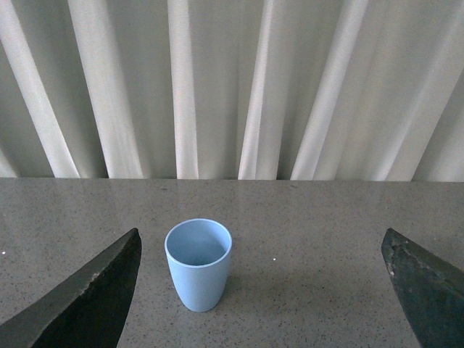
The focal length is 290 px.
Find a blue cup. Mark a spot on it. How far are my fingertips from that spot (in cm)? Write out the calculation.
Where the fingertips would meet: pixel (256, 239), depth ≈ 10.2 cm
Blue cup: pixel (199, 243), depth ≈ 38.3 cm
Forward = object depth − fingertip depth = 38.3 − 10.2 = 28.1 cm
Right of the fingertips ≈ -5.2 cm
Down from the fingertips ≈ 6.5 cm
Distance = √(forward² + right² + down²) = √(28.1² + (-5.2)² + 6.5²) = 29.3 cm
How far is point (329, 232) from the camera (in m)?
0.502
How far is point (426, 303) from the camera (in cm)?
7.9
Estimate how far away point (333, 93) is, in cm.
50.9
